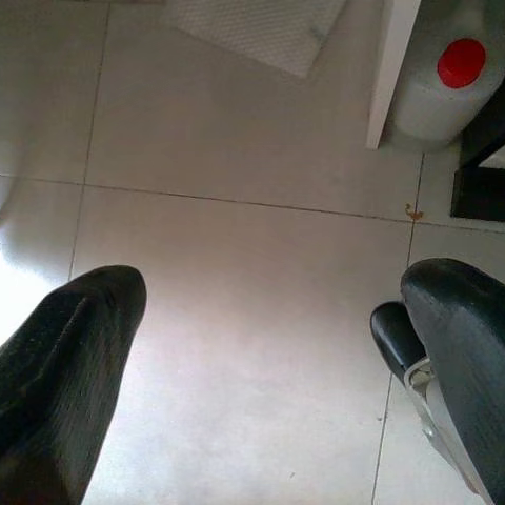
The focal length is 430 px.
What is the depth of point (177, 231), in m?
0.666
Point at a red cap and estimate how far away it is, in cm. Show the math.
Pixel: (457, 74)
Endpoints: (443, 54), (481, 73)
Apparent size = sqrt((481 - 443)^2 + (73 - 54)^2) = 42 px
Real size: about 4.2 cm
Distance from the camera = focal length * real size / apparent size = 430 * 4.2 / 42 = 43.0 cm
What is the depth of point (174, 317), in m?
0.666
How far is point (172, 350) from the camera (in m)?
0.665
